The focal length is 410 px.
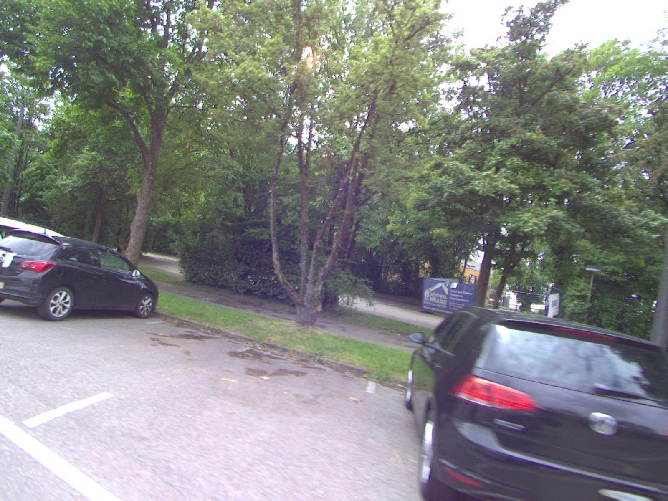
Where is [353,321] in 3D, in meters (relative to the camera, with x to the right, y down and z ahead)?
(0.68, 2.42, 14.48)

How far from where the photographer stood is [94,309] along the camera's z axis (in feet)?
26.2

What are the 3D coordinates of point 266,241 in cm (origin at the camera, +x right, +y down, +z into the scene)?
(-277, -37, 1672)

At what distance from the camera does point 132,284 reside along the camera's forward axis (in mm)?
8839

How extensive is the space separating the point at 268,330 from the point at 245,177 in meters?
10.5

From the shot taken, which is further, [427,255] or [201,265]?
[427,255]

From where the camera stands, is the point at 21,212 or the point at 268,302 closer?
the point at 268,302

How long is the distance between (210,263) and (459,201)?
11022 mm

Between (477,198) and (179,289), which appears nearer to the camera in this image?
(477,198)

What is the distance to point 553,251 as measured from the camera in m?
27.3

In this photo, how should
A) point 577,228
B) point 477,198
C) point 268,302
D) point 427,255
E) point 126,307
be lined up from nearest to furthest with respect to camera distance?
point 126,307, point 577,228, point 477,198, point 268,302, point 427,255

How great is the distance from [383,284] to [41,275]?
2919cm

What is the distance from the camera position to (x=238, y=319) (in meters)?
10.4

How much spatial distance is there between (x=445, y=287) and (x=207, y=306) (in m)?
14.6

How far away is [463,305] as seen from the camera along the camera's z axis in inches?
860

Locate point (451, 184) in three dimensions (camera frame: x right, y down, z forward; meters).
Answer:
(3.00, -1.63, 10.80)

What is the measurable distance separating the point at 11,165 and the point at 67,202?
7.00 metres

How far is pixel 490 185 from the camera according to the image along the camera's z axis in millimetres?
10128

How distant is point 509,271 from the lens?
12.2m

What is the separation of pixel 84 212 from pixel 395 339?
23.6 metres

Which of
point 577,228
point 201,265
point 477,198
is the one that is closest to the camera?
point 577,228

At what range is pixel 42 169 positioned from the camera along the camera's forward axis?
28.8 meters

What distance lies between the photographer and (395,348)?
979cm
